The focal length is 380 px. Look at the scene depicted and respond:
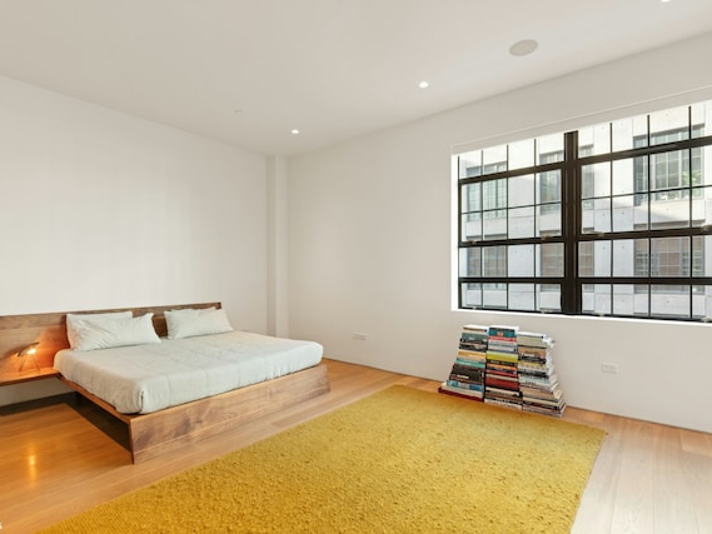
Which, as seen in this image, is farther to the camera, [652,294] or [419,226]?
[419,226]

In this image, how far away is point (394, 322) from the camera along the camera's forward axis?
14.8 feet

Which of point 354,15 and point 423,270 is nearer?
point 354,15

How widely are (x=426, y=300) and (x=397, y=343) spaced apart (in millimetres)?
651

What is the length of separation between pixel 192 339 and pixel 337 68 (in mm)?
3091

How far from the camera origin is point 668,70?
9.46ft

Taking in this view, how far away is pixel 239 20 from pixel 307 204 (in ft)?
9.79

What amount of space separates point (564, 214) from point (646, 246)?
685 millimetres

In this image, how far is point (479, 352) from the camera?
3.56 meters

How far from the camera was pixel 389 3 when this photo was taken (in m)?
2.45

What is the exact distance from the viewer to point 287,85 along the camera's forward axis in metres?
3.55

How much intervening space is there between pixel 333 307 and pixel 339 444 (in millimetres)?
2696

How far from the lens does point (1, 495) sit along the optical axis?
2059mm

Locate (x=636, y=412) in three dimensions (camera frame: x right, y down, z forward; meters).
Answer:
(2.25, 1.17, 3.01)

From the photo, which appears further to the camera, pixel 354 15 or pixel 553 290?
pixel 553 290

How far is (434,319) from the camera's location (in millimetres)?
4161

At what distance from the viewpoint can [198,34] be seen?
2792 mm

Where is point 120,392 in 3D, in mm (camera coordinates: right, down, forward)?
(-1564, 834, 2568)

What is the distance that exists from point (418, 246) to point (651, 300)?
2.18 metres

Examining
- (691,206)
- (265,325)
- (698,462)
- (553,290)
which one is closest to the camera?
(698,462)

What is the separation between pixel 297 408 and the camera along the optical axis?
3334 millimetres

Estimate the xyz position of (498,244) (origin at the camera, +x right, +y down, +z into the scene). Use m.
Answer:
(1.48, -0.23, 3.92)

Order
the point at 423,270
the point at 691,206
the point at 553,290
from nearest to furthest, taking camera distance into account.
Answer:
the point at 691,206, the point at 553,290, the point at 423,270
